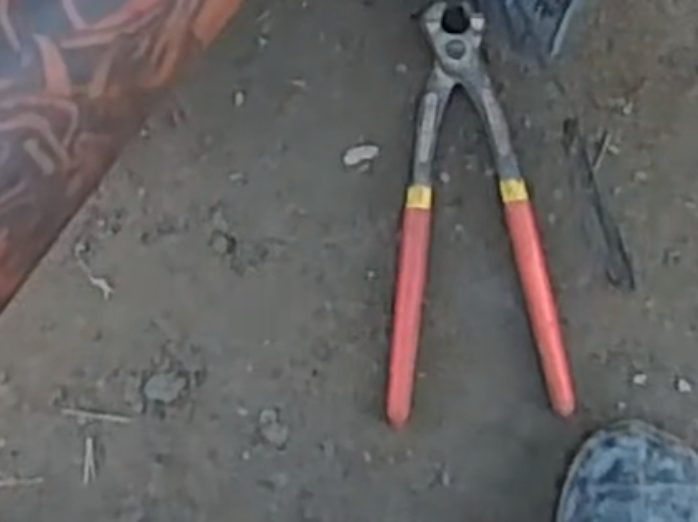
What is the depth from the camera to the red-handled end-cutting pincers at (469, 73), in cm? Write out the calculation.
Edges: (437, 2), (571, 414)
Real size across the view ~ 22.7 cm
Size in the image = sqrt((571 - 437)**2 + (414 - 2)**2) = 433 px
Focal length ~ 1150 px
Distance from the camera = focal length * real size / size in the image = 1150 * 22.7 / 433 = 60.3 cm
